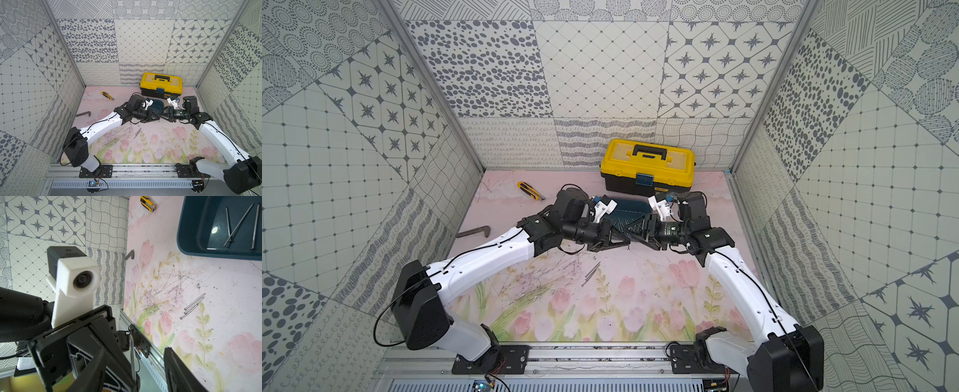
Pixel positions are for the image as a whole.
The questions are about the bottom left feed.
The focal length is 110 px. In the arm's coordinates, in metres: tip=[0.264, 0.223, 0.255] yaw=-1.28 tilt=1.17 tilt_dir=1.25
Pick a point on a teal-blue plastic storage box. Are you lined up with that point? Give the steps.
Teal-blue plastic storage box: pixel (190, 229)
Going straight down, the gripper lands at: (250, 327)
Error right in the picture ≈ -0.083 m
Error up in the picture ≈ 0.216 m
Picture right, in the arm's axes = (cos(yaw), sin(yaw)) = (cos(-1.28), sin(-1.28)) = (0.287, -0.958)
Picture up, in the arm's axes = (-sin(yaw), cos(yaw)) = (0.958, 0.287)
Move = error right * picture right + error up * picture up = -0.083 * (0.287, -0.958) + 0.216 * (0.958, 0.287) = (0.183, 0.142) m
New position = tip + move = (0.264, 0.223) + (0.183, 0.142) = (0.447, 0.365) m
Distance to move = sqrt(0.183^2 + 0.142^2) = 0.232 m
Lined up (within 0.02 m)? 0.232 >= 0.02, so no
